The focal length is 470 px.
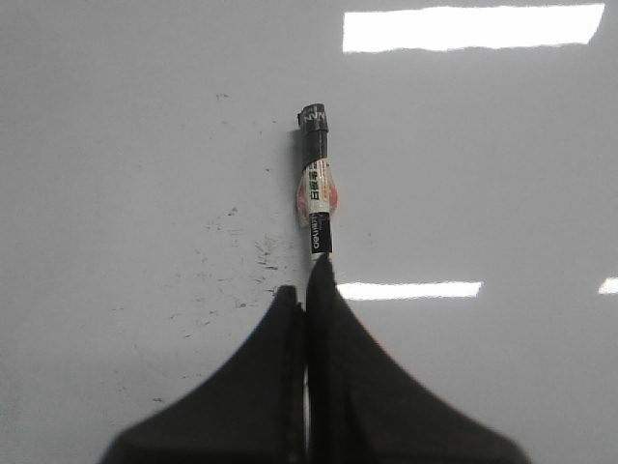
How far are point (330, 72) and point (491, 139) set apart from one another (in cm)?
13.5

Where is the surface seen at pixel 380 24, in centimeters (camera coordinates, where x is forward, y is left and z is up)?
(38.2, -5.7, 14.9)

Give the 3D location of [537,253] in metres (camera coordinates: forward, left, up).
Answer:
(0.348, -0.166, -0.032)

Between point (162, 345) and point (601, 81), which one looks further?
point (601, 81)

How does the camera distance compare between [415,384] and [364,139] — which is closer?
[415,384]

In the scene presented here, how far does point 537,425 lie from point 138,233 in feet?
1.00

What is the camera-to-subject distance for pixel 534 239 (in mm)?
351

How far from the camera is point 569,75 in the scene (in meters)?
0.38

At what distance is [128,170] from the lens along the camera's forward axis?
1.150 ft

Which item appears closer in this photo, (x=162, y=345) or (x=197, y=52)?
(x=162, y=345)

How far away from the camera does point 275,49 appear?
0.38 metres

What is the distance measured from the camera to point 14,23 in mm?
371

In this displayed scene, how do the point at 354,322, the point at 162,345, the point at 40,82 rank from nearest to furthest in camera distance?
the point at 354,322 → the point at 162,345 → the point at 40,82

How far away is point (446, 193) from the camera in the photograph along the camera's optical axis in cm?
35.6

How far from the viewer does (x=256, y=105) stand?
1.199 feet

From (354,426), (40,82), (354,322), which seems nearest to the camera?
(354,426)

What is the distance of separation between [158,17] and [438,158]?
0.24 meters

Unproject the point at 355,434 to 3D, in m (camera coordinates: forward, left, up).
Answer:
(0.066, -0.006, -0.031)

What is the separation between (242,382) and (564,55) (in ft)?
1.32

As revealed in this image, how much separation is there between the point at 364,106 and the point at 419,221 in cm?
9.9

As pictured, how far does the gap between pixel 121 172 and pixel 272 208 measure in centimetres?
11.4

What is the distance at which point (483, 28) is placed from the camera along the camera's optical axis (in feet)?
1.26

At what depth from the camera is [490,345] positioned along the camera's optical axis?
13.09 inches
